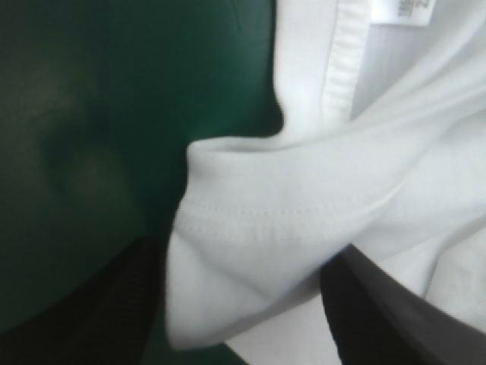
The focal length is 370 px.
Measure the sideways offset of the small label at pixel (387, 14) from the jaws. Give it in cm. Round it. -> Right: 4 centimeters
